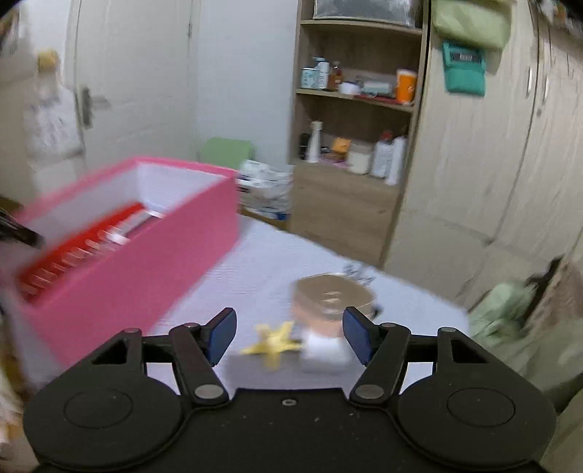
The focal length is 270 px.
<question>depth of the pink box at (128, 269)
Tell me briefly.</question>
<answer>About 196 mm from the camera.</answer>
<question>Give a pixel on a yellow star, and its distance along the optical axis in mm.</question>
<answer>(275, 340), 249 mm</answer>
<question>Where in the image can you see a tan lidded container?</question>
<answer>(333, 297)</answer>
